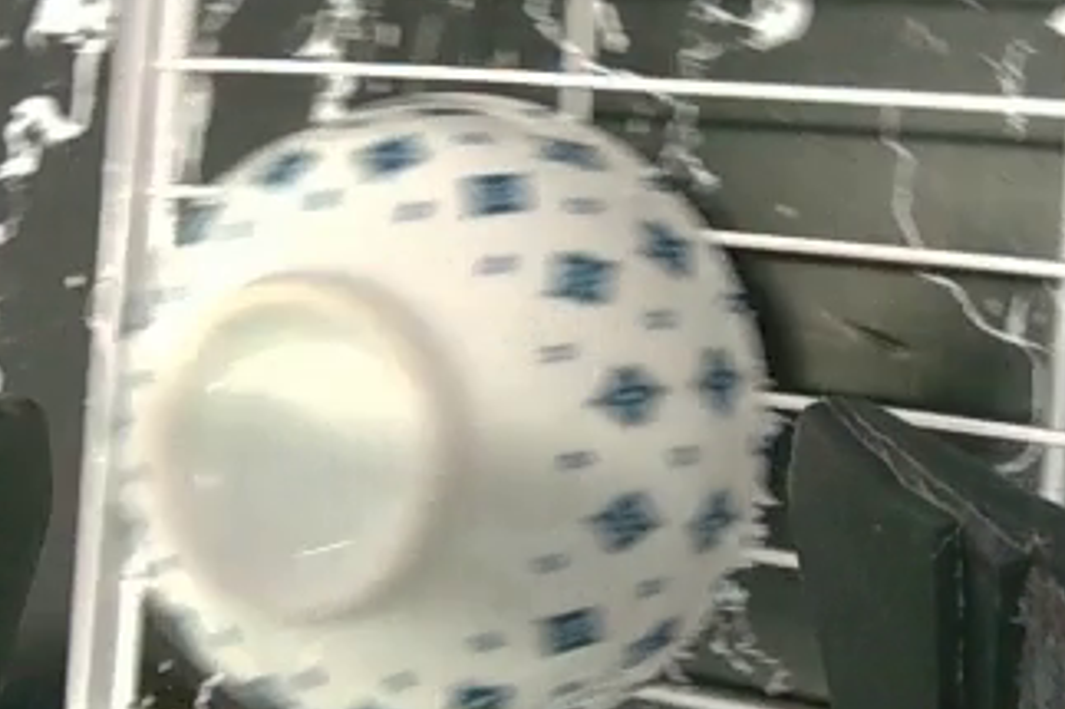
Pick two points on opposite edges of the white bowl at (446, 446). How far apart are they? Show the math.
Physical size ≈ 10.0 cm
Edge pixels: (133, 422), (763, 422)
Apparent size = 763 - 133 = 630 px
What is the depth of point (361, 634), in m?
0.190
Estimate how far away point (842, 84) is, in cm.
26.0
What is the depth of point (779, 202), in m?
0.264
